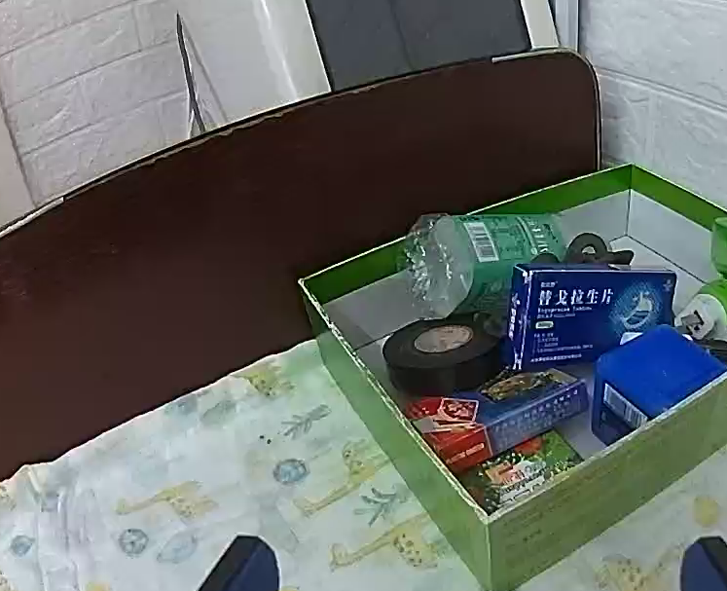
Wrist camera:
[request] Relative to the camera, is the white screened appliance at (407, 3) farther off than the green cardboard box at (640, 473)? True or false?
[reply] true
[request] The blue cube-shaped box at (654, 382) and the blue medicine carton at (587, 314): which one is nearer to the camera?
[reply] blue cube-shaped box
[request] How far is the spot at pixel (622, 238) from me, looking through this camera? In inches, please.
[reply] 17.9
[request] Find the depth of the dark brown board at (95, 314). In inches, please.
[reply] 12.7
